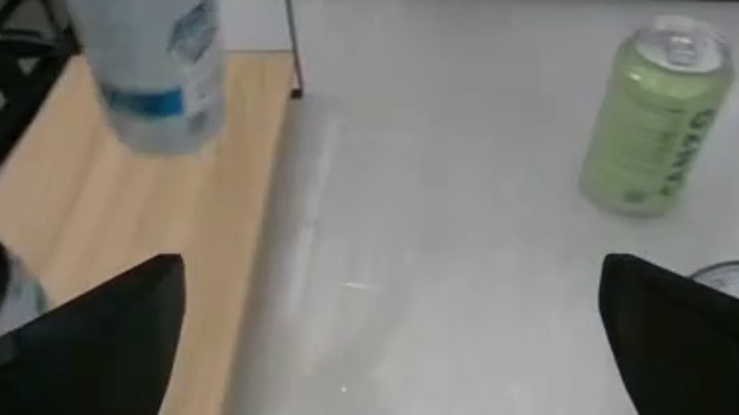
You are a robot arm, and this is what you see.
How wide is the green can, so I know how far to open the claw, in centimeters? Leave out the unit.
6.4
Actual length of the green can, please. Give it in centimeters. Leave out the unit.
13.2
